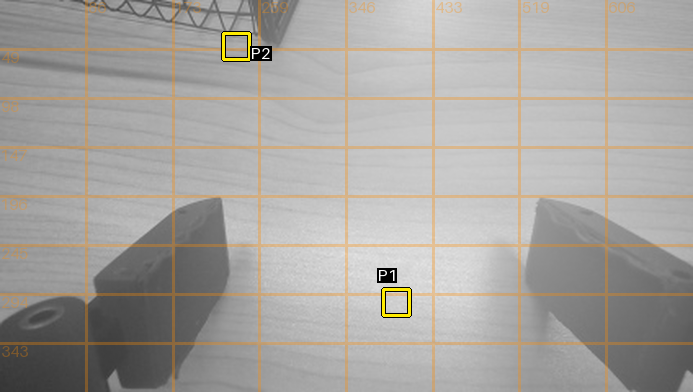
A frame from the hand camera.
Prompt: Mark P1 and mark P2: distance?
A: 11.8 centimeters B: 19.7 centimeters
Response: A

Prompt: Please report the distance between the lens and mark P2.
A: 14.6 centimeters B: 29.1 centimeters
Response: A

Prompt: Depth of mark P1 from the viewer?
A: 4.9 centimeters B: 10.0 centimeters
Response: B

